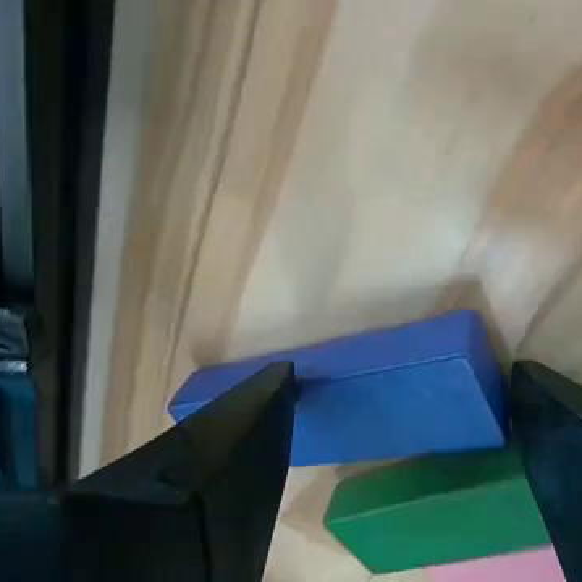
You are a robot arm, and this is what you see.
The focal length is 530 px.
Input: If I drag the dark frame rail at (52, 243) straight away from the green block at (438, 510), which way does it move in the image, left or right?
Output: left
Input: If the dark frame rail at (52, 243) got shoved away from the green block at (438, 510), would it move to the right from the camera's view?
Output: no
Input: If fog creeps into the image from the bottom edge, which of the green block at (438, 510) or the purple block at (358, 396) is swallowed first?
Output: the green block
